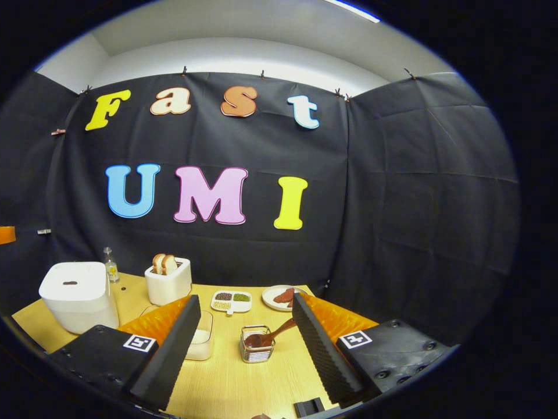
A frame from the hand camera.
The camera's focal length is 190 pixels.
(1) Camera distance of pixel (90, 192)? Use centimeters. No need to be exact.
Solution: 62 cm
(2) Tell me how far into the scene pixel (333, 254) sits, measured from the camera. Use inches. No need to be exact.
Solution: 43 in
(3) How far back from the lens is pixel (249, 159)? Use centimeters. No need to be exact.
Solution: 92 cm
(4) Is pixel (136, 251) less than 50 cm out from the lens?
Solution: no
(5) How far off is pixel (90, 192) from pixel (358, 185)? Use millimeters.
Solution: 1566 mm
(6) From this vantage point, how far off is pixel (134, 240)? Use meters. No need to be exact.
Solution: 0.73 m
